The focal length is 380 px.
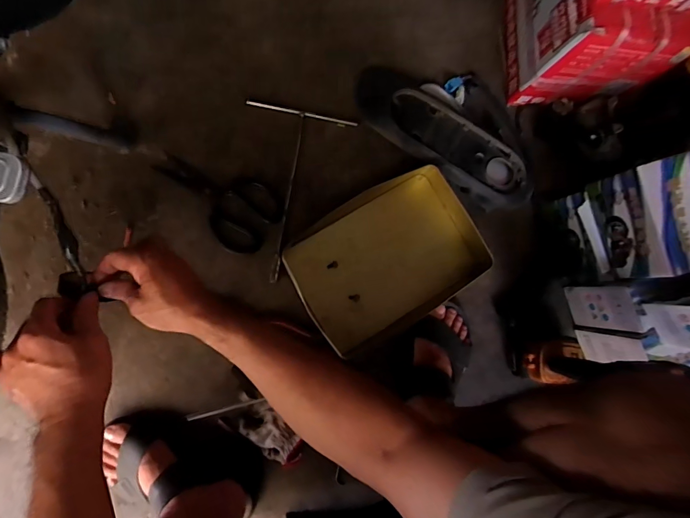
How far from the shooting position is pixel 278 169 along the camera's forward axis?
2.209 ft

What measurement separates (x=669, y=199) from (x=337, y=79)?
53.2 centimetres

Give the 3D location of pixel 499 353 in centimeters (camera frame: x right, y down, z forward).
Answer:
(28.6, 17.5, 71.2)

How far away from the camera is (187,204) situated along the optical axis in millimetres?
643

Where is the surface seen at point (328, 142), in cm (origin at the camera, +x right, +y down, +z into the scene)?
(-3.0, -20.9, 68.8)

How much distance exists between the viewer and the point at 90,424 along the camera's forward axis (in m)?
0.347

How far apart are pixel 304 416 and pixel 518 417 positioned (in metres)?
0.201

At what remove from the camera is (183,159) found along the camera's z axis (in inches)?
25.85

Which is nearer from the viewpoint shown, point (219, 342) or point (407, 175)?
point (219, 342)

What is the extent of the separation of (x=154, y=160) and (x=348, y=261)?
1.216ft

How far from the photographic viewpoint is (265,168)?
67.1cm

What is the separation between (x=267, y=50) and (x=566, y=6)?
47.6 centimetres

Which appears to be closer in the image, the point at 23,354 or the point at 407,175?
the point at 23,354

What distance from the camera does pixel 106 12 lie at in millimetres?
669

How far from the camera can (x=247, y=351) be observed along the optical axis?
1.279ft

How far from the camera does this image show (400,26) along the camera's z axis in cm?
72.9

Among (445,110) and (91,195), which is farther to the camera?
(445,110)

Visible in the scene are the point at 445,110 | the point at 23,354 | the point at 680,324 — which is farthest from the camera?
the point at 445,110

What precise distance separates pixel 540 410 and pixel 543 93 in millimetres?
622

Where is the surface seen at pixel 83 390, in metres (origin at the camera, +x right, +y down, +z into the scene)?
(-0.239, 0.120, 0.349)

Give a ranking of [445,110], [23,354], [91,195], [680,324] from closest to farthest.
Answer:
1. [23,354]
2. [680,324]
3. [91,195]
4. [445,110]

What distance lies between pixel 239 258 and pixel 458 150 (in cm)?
43.9

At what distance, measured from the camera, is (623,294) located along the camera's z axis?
619 millimetres
